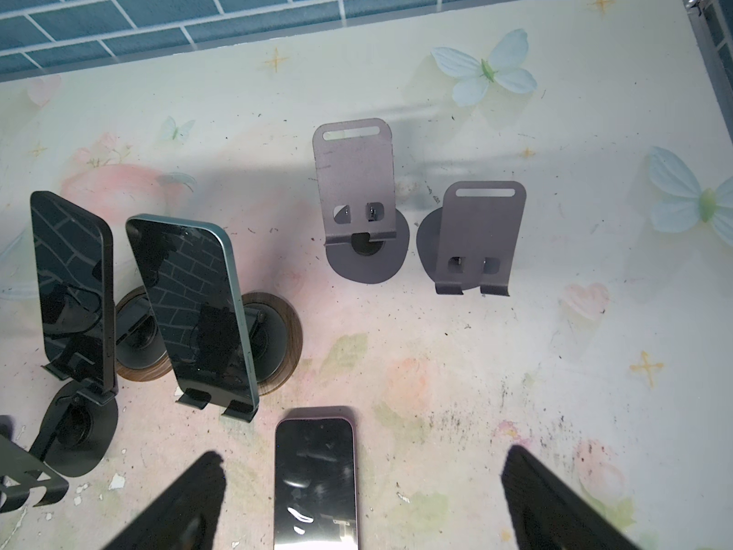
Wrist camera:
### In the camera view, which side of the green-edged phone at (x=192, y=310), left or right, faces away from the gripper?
left

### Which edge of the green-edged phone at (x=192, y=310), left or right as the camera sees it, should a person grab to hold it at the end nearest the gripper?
right

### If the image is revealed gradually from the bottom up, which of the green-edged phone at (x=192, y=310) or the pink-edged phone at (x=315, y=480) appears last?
the green-edged phone

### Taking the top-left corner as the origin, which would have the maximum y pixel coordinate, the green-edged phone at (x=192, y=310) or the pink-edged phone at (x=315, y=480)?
the pink-edged phone

